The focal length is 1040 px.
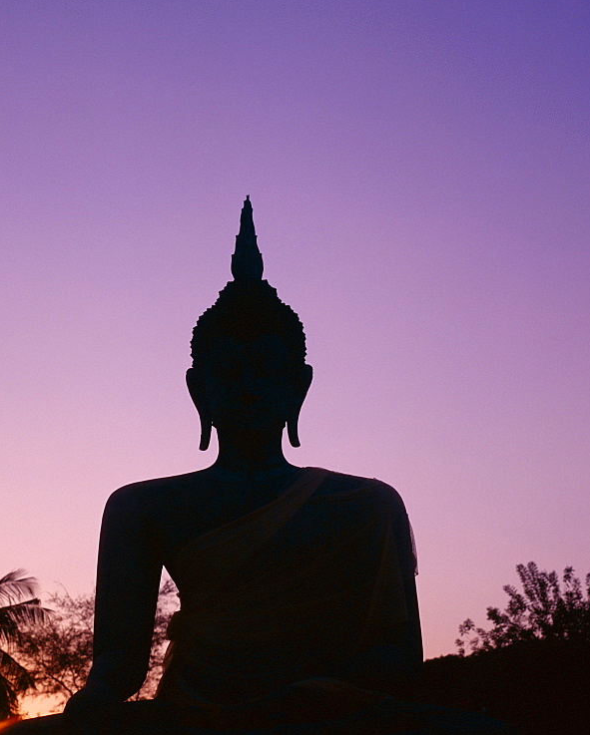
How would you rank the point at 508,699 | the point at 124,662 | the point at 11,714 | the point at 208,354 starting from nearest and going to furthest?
the point at 124,662 < the point at 208,354 < the point at 508,699 < the point at 11,714

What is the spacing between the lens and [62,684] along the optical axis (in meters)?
26.3

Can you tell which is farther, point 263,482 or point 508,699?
point 508,699

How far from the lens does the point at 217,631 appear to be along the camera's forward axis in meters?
5.26

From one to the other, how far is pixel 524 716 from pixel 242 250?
565cm

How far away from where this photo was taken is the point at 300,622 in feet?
17.3

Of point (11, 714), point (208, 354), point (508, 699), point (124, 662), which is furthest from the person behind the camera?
point (11, 714)

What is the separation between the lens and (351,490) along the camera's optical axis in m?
5.76

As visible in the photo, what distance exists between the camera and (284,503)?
18.2ft

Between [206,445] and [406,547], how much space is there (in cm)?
134

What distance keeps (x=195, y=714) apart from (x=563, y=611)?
17.8 metres

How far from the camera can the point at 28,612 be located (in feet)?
81.6

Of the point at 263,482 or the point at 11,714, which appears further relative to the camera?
the point at 11,714

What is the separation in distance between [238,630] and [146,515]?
0.82 m

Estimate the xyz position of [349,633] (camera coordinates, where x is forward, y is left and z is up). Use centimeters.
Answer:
(530, -28, -136)

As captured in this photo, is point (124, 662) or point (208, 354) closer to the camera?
point (124, 662)

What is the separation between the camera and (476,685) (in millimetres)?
11173

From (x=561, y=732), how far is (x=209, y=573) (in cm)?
469

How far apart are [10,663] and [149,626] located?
2089 cm

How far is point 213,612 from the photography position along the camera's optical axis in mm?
5350

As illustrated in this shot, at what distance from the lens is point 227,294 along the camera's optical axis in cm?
619

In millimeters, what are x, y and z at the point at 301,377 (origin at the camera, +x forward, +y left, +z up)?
(6295, -41, -62)

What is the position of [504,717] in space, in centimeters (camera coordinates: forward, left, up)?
(957, -191, -320)
